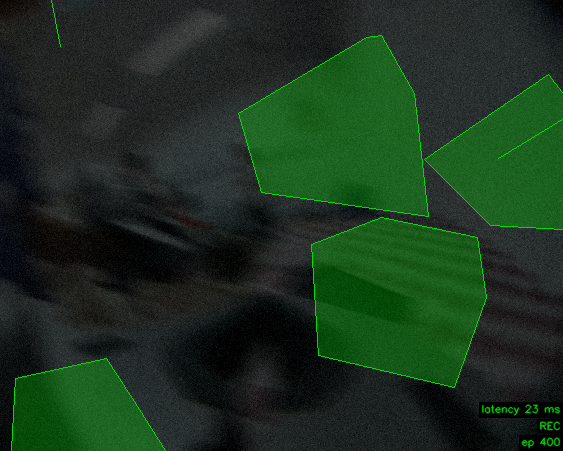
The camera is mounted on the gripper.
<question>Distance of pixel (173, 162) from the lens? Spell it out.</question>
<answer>nine feet</answer>
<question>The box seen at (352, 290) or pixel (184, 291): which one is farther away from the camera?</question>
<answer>pixel (184, 291)</answer>
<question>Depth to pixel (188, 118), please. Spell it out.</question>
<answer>eight feet</answer>
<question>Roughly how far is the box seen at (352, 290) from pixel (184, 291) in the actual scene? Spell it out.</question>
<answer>seven feet</answer>
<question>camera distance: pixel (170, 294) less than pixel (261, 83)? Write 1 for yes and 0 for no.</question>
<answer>1</answer>
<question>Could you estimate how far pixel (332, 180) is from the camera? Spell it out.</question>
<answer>eight feet</answer>
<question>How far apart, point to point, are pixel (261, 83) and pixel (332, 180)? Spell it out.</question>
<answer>seven feet</answer>
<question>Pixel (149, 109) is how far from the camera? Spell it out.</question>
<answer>seven feet</answer>
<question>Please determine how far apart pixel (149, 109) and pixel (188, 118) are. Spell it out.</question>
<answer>four feet</answer>
